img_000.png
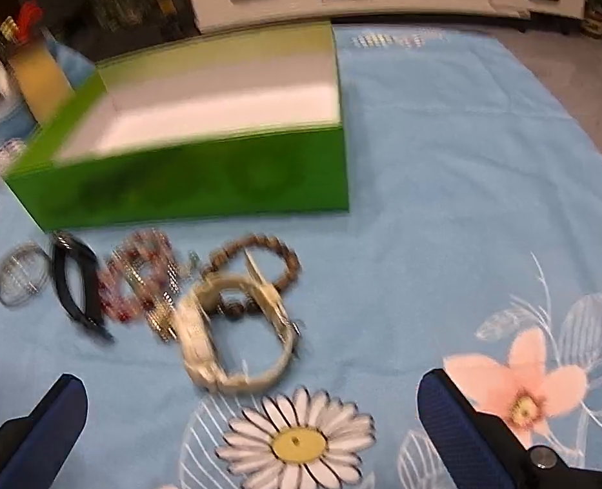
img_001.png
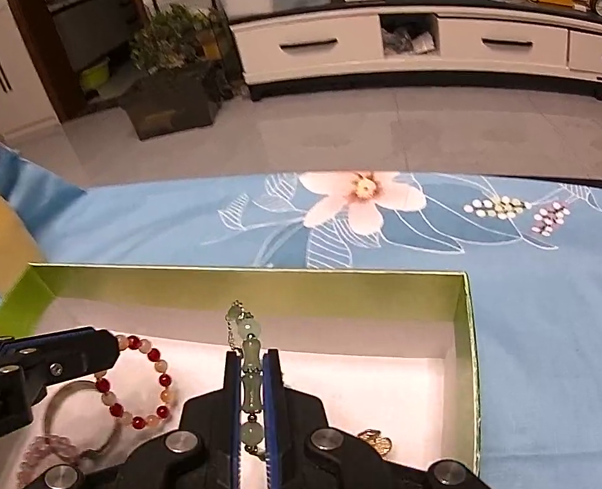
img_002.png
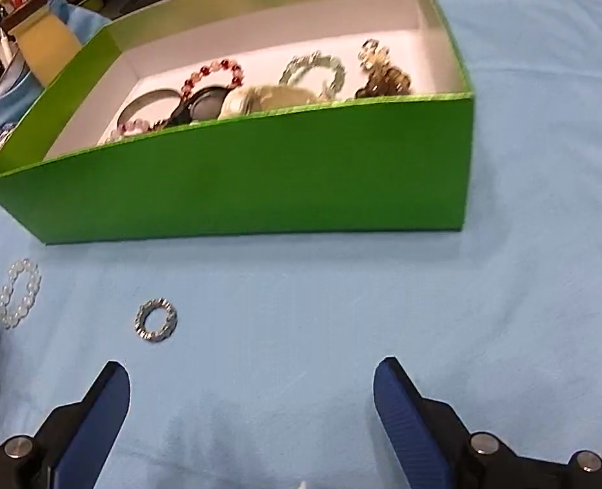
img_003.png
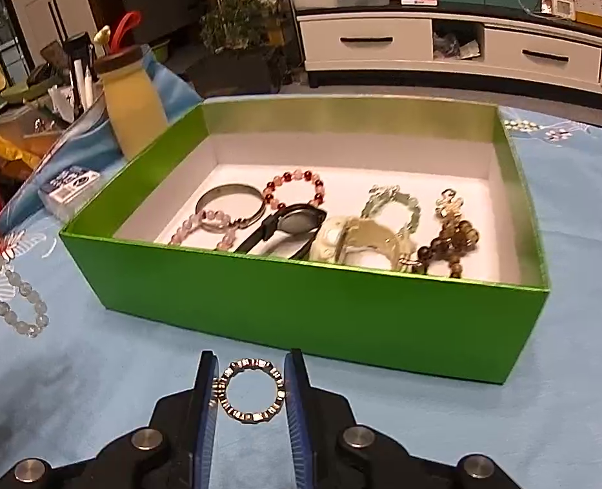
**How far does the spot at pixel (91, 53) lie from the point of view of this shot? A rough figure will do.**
0.47m from the camera.

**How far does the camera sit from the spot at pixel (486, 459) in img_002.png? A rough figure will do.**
I'd estimate 0.07m.

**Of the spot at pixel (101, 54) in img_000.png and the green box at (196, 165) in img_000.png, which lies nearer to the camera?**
The closer one is the green box at (196, 165) in img_000.png.

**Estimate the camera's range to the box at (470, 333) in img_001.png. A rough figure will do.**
Its depth is about 0.15m.

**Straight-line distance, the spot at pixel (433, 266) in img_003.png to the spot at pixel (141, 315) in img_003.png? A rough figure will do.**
I'd say 0.20m.

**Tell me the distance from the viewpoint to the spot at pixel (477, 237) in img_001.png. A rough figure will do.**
I'd say 0.29m.

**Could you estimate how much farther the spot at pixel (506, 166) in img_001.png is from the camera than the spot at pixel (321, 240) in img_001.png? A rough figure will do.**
Estimated 0.80m.

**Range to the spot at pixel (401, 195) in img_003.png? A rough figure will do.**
About 0.32m from the camera.

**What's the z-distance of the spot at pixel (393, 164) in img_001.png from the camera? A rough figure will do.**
About 1.20m from the camera.

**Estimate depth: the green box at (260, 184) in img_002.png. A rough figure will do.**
Close to 0.17m.

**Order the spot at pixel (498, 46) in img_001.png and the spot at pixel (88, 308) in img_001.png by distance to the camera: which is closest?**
That would be the spot at pixel (88, 308) in img_001.png.

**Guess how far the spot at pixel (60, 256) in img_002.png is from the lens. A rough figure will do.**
0.23m.

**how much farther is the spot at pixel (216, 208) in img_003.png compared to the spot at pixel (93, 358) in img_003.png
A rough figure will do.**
Roughly 0.11m.

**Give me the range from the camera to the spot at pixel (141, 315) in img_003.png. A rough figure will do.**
Looks like 0.25m.

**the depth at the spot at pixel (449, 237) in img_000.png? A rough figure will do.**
Roughly 0.26m from the viewpoint.

